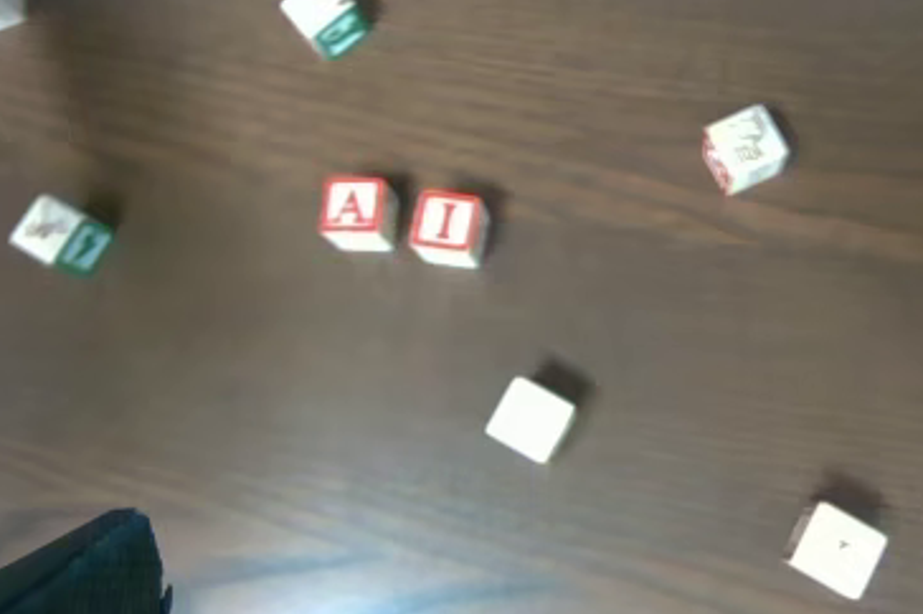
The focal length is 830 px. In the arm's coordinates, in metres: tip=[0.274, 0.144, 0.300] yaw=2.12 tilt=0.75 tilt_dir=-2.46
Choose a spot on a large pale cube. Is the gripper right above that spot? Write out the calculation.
Large pale cube: at (840, 544)
Where the gripper would land: (628, 544)
Offset right in the picture ≈ 0.092 m
Offset up in the picture ≈ 0.001 m
Picture right, in the arm's axes = (cos(yaw), sin(yaw)) = (cos(2.12), sin(2.12)) = (-0.522, 0.853)
Picture up, in the arm's axes = (-sin(yaw), cos(yaw)) = (-0.853, -0.522)
Move = offset right × picture right + offset up × picture up = 0.092 × (-0.522, 0.853) + 0.001 × (-0.853, -0.522) = (-0.049, 0.078) m
Target = tip + move = (0.274, 0.144) + (-0.049, 0.078) = (0.225, 0.222) m
Length of the move = √((-0.049)² + 0.078²) = 0.092 m
Lined up (within 0.02 m)? 0.092 ≥ 0.02, so no
